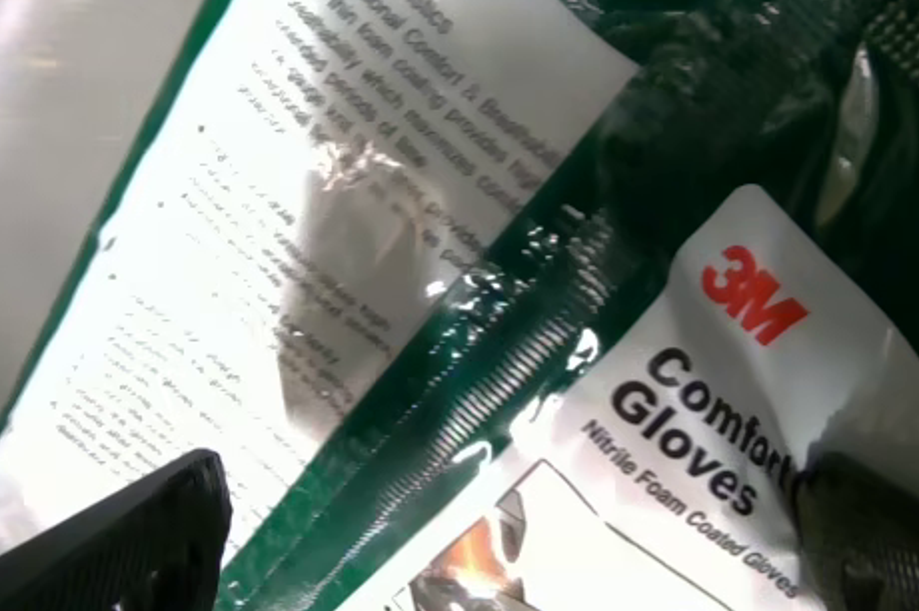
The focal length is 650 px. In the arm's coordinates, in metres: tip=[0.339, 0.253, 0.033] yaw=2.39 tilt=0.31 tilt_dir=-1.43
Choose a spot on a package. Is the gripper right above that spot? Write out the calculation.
Package: pixel (620, 216)
Where the gripper would land: (509, 470)
Offset right in the picture ≈ 0.014 m
Offset up in the picture ≈ 0.039 m
Picture right, in the arm's axes = (cos(yaw), sin(yaw)) = (cos(2.39), sin(2.39)) = (-0.731, 0.683)
Picture up, in the arm's axes = (-sin(yaw), cos(yaw)) = (-0.683, -0.731)
Move = offset right × picture right + offset up × picture up = 0.014 × (-0.731, 0.683) + 0.039 × (-0.683, -0.731) = (-0.037, -0.019) m
New position = tip + move = (0.339, 0.253) + (-0.037, -0.019) = (0.302, 0.234) m
Distance to move = √((-0.037)² + (-0.019)²) = 0.042 m
Lined up (within 0.02 m)? 0.042 ≥ 0.02, so no
